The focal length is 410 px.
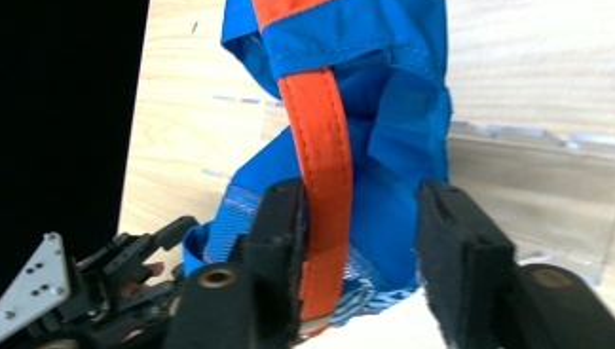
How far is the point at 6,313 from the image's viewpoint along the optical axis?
0.292 meters

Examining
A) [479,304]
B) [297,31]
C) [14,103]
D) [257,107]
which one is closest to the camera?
[479,304]

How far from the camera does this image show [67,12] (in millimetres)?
888

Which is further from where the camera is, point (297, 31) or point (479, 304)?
point (297, 31)

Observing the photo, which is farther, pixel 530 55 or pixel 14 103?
pixel 14 103

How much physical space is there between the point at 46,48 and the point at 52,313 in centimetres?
76.6

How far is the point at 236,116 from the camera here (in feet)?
1.438

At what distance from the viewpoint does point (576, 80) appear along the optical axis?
0.795ft

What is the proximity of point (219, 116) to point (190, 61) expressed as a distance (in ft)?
0.291

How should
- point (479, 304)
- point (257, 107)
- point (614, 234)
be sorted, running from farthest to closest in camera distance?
point (257, 107) → point (614, 234) → point (479, 304)

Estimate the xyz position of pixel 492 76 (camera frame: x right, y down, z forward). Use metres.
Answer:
(0.125, -0.066, 0.274)

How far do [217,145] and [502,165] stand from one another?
296 millimetres

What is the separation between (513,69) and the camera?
26.6 cm

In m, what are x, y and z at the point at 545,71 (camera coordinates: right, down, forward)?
(0.150, -0.065, 0.253)

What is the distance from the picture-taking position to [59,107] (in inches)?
36.66

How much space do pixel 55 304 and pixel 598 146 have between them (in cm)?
37.0

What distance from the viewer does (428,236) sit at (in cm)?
9.3

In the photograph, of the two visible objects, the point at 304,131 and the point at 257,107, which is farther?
the point at 257,107

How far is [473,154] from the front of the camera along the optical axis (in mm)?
275

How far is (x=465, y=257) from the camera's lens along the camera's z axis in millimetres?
72

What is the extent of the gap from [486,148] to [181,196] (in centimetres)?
35.0

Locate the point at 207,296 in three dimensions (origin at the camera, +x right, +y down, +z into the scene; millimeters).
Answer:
(-16, 20, 67)

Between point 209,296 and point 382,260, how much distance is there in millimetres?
96
